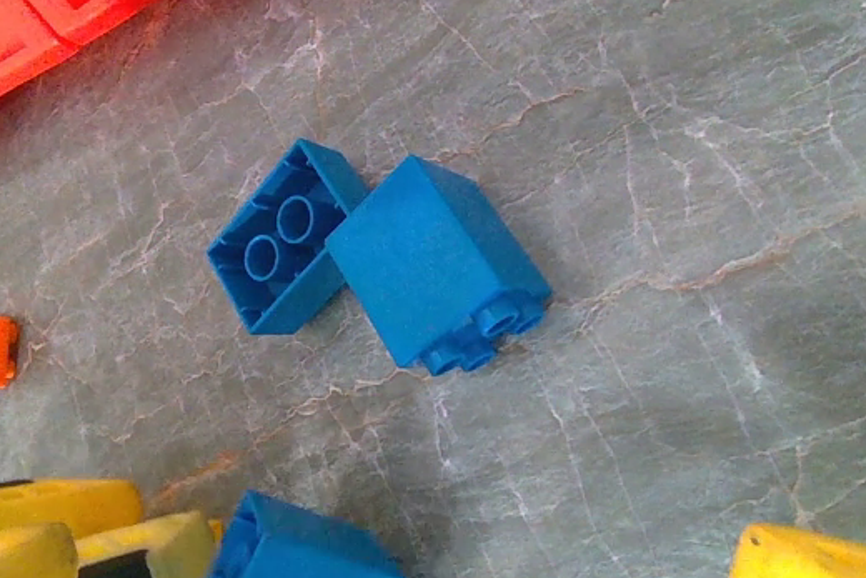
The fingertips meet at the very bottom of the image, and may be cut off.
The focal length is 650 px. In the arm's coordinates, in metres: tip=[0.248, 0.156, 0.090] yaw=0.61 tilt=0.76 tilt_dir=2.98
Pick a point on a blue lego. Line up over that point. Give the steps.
Blue lego: pixel (442, 279)
Spot straight below the gripper: (584, 470)
Error right in the picture ≈ -0.020 m
Error up in the picture ≈ 0.045 m
Picture right, in the arm's axes = (cos(yaw), sin(yaw)) = (cos(0.61), sin(0.61)) = (0.820, 0.573)
Picture up, in the arm's axes = (-sin(yaw), cos(yaw)) = (-0.573, 0.820)
Move = error right · picture right + error up · picture up = -0.020 · (0.820, 0.573) + 0.045 · (-0.573, 0.820) = (-0.042, 0.025) m
New position = tip + move = (0.248, 0.156) + (-0.042, 0.025) = (0.206, 0.181) m
Length of the move = √((-0.042)² + 0.025²) = 0.049 m
Lined up before the move (within 0.02 m)? 0.049 ≥ 0.02, so no
